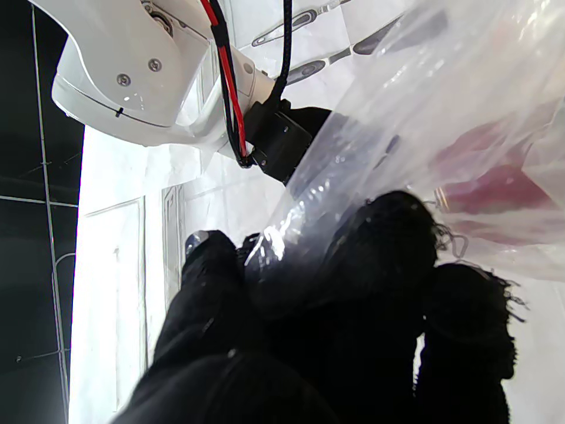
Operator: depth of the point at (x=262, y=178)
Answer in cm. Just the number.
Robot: 59.5
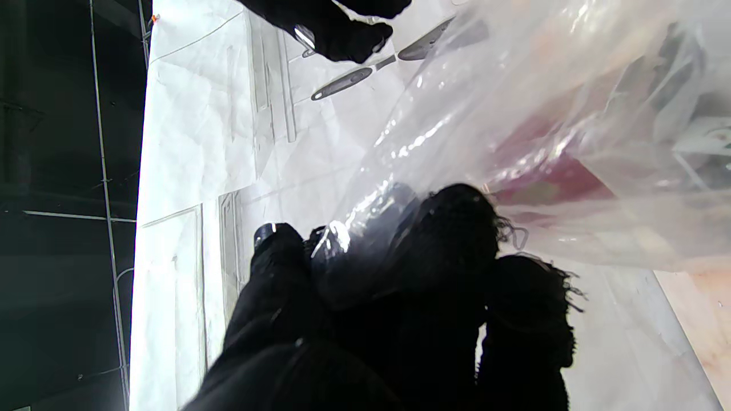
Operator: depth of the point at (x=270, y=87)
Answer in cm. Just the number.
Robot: 68.1
